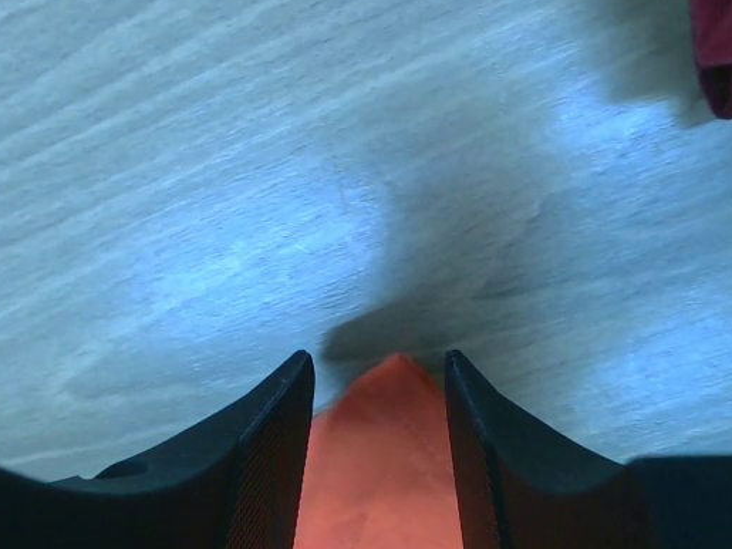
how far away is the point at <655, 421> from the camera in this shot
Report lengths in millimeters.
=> 142
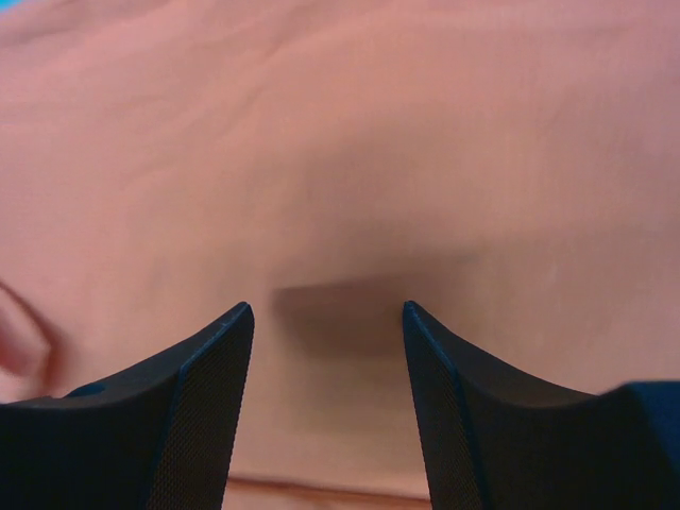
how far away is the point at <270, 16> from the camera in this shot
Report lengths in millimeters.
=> 145
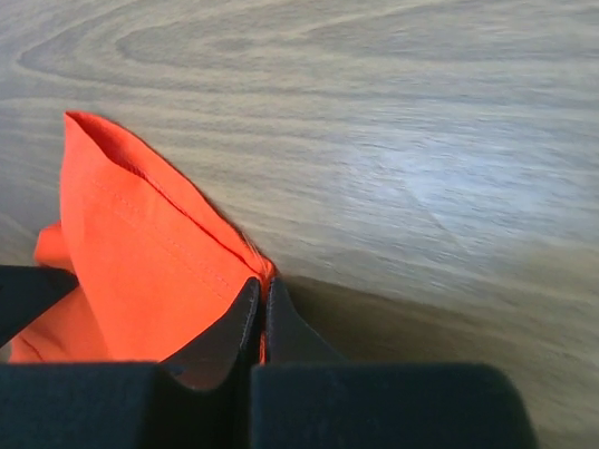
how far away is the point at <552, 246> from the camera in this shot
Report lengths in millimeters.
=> 102
